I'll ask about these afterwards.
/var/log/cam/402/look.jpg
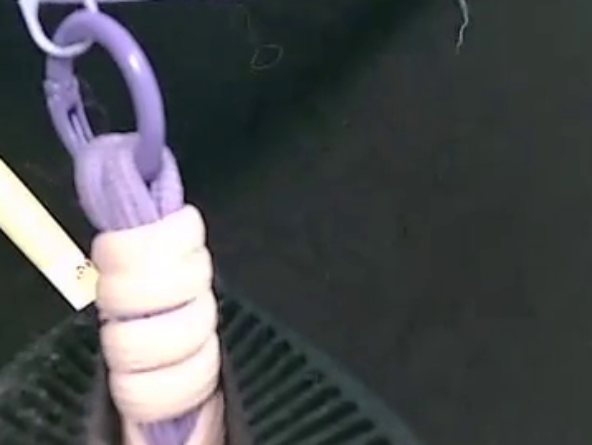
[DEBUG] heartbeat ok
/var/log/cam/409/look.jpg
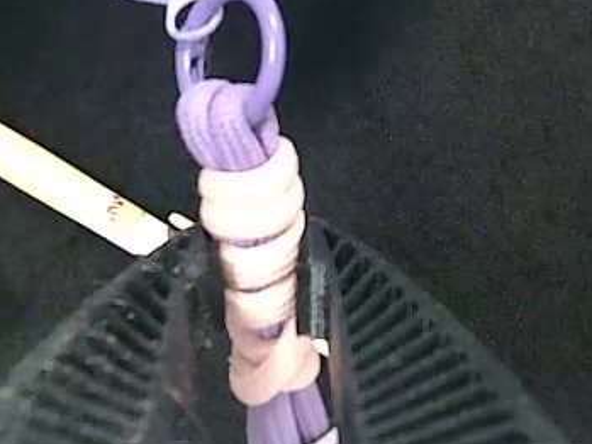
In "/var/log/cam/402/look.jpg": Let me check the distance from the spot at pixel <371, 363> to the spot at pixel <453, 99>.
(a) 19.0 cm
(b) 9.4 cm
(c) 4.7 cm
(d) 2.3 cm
(b) 9.4 cm

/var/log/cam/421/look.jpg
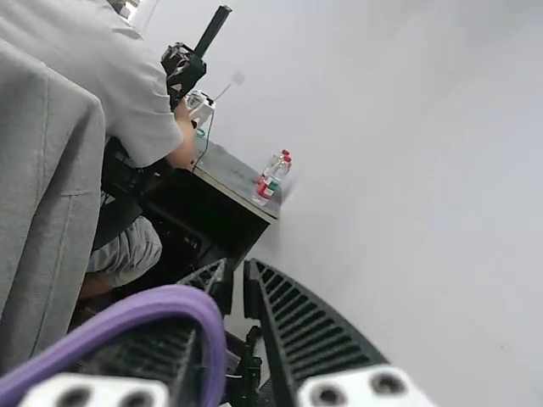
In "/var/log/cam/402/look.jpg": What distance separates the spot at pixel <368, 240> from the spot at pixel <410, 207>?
2.0 cm

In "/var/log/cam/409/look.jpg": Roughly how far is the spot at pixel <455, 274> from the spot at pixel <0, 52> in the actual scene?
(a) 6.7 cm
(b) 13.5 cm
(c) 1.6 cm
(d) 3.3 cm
(b) 13.5 cm

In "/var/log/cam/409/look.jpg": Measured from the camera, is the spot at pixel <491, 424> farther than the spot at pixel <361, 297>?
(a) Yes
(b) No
(b) No

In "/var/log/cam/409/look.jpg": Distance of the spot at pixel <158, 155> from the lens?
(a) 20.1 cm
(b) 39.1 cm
(a) 20.1 cm

